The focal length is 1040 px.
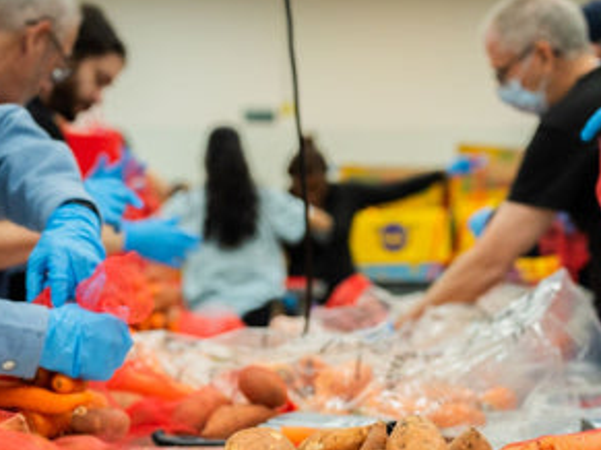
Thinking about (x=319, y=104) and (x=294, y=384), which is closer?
(x=294, y=384)

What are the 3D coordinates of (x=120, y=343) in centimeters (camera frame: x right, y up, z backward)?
(-25, -17, -148)

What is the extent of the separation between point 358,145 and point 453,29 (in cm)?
131

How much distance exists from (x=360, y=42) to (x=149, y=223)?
651 centimetres

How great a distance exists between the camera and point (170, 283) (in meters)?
4.60

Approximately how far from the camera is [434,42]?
9097 mm

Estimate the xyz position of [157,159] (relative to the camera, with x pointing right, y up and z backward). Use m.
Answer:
(-1.23, 0.56, -9.10)

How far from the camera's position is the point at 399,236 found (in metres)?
6.58

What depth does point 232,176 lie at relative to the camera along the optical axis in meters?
4.96

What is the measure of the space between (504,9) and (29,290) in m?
2.03

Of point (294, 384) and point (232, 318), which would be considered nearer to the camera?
point (294, 384)

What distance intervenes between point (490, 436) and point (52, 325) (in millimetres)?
683

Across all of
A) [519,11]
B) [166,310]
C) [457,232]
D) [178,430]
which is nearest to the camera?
[178,430]

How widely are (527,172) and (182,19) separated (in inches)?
268

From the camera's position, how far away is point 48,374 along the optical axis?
1493 mm

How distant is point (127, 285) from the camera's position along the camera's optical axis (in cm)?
155

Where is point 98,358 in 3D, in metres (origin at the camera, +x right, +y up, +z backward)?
(-0.28, -0.19, -1.46)

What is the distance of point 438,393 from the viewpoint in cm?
187

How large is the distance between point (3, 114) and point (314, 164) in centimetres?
339

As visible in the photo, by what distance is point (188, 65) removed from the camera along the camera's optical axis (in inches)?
361

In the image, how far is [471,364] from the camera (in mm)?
2022

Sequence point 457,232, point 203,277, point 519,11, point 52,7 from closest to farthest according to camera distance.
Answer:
point 52,7
point 519,11
point 203,277
point 457,232

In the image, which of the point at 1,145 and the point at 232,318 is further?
the point at 232,318
